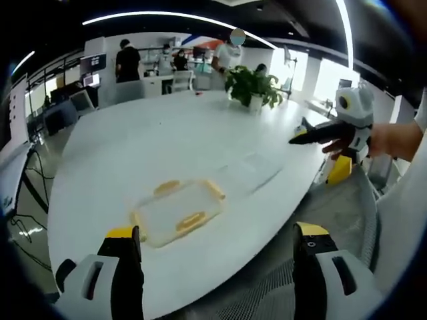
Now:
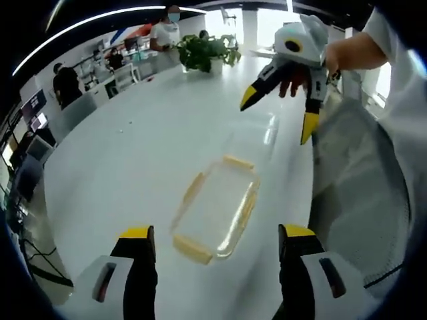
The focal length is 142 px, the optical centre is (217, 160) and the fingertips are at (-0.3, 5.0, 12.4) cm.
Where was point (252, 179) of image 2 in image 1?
[215, 206]
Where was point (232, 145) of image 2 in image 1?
[220, 174]
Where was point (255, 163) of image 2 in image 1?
[227, 195]
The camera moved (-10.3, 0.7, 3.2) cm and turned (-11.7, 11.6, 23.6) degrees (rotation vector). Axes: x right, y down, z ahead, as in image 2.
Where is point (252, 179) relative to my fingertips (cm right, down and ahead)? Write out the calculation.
In image 1: (215, 206)
Lens distortion: small
Without the rotation = (215, 206) rotated by (11.7, -11.6, -23.6) degrees = (200, 179)
Disparity in x = 200 − 252 = -52 px
Pixels from centre = 200 − 217 = -17 px
Depth = (focal length × move right − pixels from centre × move ahead) ÷ disparity = (142 × (-10.3) − (-17) × 3.2) ÷ (-52) = (-1462.6 − (-54.4)) ÷ (-52) = -1408.2 ÷ (-52) = 27.1 cm
Right of the camera ≈ 6.9 cm
Down from the camera ≈ 3.7 cm
Offset = (right, down, depth) − fingertips = (6.9, 3.7, 27.1) − (-0.3, 5.0, 12.4) = (7.2, -1.3, 14.7) cm
Between the fingers? no
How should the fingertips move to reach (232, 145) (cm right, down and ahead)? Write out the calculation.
In image 1: (220, 174)
Lens distortion: small
Without the rotation = (220, 174) rotated by (11.7, -11.6, -23.6) degrees = (191, 149)
Disparity in x = 191 − 232 = -41 px
Pixels from centre = 191 − 217 = -26 px
Depth = (focal length × move right − pixels from centre × move ahead) ÷ disparity = (142 × (-10.3) − (-26) × 3.2) ÷ (-41) = (-1462.6 − (-83.2)) ÷ (-41) = -1379.4 ÷ (-41) = 33.6 cm
Right of the camera = (x − centre x) × depth ÷ focal length = (232 − 217) × 33.6 ÷ 142 = 3.5 cm
Down from the camera = (y − centre y) × depth ÷ focal length = (145 − 160) × 33.6 ÷ 142 = -3.5 cm
Offset = (right, down, depth) − fingertips = (3.5, -3.5, 33.6) − (-0.3, 5.0, 12.4) = (3.8, -8.5, 21.2) cm
Between the fingers? no
